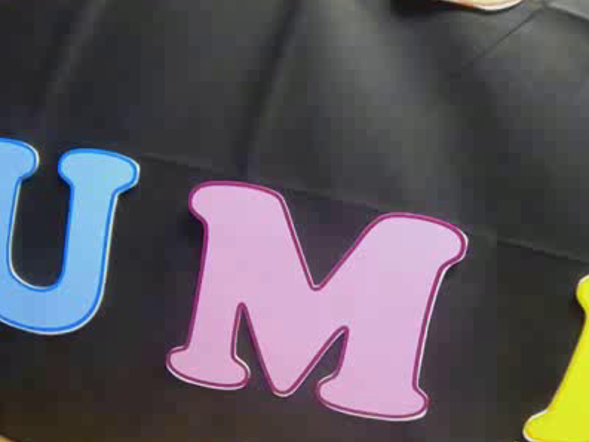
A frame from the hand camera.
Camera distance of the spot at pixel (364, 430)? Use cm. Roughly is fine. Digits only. 58
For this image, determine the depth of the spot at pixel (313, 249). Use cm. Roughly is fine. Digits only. 57
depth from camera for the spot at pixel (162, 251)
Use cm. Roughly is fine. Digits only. 60
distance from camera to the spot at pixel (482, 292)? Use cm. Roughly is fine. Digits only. 55
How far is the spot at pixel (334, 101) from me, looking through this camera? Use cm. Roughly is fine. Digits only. 56
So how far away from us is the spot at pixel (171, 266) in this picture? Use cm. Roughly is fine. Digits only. 60
